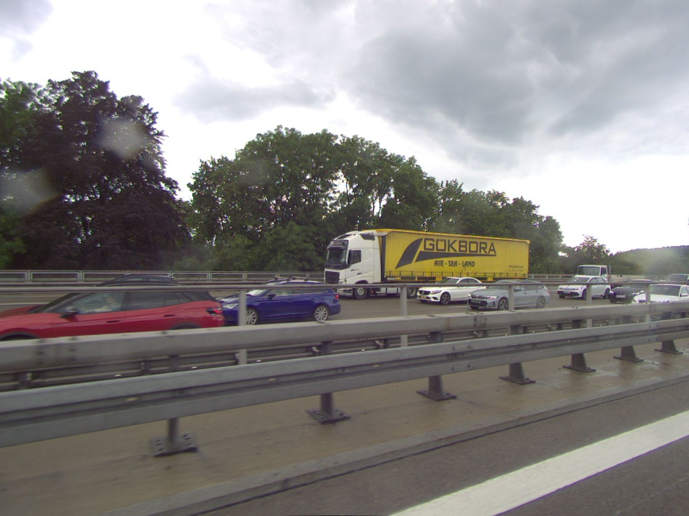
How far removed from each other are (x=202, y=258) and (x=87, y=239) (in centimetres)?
860

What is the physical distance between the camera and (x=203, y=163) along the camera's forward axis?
53.8 metres

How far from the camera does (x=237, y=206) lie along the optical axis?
4832 cm

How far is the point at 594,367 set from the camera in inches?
223

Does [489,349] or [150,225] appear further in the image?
[150,225]

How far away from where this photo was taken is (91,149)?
3180 cm

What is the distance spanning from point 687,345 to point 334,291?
33.2ft

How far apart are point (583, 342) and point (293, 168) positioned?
3672cm

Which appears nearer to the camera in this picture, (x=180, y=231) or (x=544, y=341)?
(x=544, y=341)

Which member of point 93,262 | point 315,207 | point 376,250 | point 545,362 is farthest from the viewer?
point 315,207

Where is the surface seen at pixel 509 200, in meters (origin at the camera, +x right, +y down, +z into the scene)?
(29.27, -9.91, 75.85)

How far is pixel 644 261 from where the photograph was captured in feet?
225

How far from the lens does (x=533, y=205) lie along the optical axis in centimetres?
6593

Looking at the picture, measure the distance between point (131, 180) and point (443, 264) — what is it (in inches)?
1050

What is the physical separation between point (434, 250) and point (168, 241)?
98.3 ft

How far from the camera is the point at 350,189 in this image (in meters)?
49.5

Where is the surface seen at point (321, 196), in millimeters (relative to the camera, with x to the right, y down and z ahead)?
(-2349, -6061, 43412)

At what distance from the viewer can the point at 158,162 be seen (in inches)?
1463

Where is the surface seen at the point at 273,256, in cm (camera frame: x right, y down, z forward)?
(-632, -15, 3757)

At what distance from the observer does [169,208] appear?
1487 inches

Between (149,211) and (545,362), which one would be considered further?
(149,211)

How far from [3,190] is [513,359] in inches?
1650

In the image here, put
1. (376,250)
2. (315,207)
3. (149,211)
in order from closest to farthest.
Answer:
(376,250) → (149,211) → (315,207)
